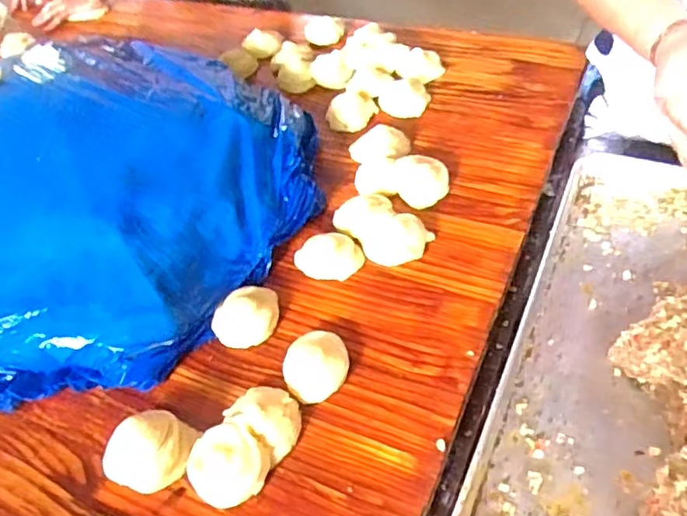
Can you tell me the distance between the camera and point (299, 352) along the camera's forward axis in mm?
695

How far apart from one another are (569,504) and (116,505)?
46.5 centimetres

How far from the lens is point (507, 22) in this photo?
2.477m

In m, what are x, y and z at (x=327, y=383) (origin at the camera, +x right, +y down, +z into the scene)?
(-0.018, 0.142, 0.684)

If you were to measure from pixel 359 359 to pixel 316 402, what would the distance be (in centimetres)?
7.1

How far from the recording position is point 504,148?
2.979ft

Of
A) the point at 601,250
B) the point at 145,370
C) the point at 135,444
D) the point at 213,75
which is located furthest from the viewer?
the point at 213,75

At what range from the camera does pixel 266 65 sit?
1.177m

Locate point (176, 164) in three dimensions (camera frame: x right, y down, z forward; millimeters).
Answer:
(-230, -129, 829)

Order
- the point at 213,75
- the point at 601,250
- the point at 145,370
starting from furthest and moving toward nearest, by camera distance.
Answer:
1. the point at 213,75
2. the point at 601,250
3. the point at 145,370

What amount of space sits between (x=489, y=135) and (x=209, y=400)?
0.570m

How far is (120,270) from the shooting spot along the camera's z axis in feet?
2.397

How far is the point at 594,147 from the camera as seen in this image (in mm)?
966

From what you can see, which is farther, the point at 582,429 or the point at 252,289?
the point at 252,289

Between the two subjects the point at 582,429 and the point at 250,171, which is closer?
the point at 582,429

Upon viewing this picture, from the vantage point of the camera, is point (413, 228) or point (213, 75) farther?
point (213, 75)

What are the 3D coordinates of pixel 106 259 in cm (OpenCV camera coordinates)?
(-28.9, 0.2, 73.6)

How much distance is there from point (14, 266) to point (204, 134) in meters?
0.301

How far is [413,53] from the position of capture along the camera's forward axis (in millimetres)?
1054

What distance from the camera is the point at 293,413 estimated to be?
660mm

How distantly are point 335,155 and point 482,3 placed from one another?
189.8cm

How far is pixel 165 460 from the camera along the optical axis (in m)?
0.621

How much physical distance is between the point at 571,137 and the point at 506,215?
23.0cm
